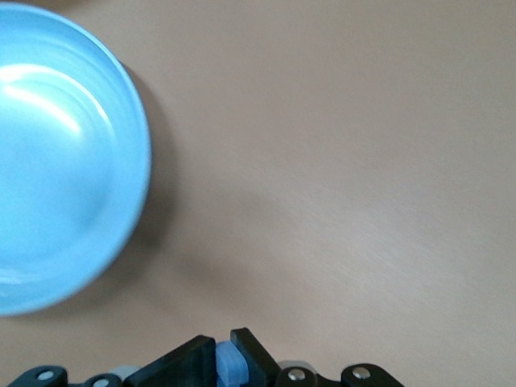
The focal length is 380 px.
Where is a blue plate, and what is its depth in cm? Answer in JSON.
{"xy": [43, 151], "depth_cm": 25.9}
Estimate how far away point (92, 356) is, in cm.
26.0
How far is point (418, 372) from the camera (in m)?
0.253
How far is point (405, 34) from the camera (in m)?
0.260
